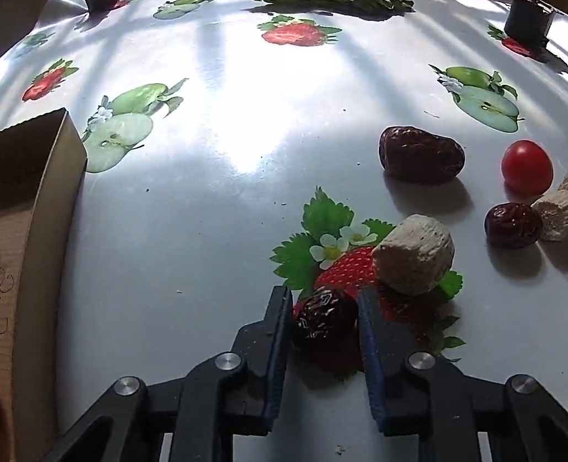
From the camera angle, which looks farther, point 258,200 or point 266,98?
point 266,98

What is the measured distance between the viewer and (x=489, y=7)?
0.357 meters

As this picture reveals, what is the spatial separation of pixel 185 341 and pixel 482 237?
0.460 feet

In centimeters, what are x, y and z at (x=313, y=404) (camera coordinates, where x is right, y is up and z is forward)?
(0.9, -6.2, 10.9)

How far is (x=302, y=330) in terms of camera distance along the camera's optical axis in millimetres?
115

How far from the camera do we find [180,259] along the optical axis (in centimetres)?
14.6

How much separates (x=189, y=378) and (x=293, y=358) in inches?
2.12

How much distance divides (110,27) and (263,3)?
0.202m

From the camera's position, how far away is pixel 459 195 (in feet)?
0.515

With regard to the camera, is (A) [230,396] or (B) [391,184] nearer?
(A) [230,396]

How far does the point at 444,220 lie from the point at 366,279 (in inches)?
2.01

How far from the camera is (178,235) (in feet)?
0.501

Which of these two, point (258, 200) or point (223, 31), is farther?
point (223, 31)

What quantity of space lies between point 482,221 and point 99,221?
196 millimetres

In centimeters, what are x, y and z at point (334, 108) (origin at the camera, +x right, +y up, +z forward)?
(3.1, 7.6, 19.9)

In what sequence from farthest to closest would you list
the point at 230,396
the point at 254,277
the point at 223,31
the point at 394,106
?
the point at 223,31 > the point at 394,106 > the point at 254,277 > the point at 230,396

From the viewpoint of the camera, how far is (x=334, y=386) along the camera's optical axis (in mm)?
112

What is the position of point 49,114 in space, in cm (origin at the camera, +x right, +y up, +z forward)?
(-14.3, 6.5, 15.8)

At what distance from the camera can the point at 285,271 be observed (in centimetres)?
14.0

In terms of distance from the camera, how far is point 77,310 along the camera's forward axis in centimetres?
13.2

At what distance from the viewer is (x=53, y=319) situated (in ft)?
0.410

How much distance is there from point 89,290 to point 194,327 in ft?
0.186

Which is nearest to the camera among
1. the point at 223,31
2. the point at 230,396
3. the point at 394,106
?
the point at 230,396
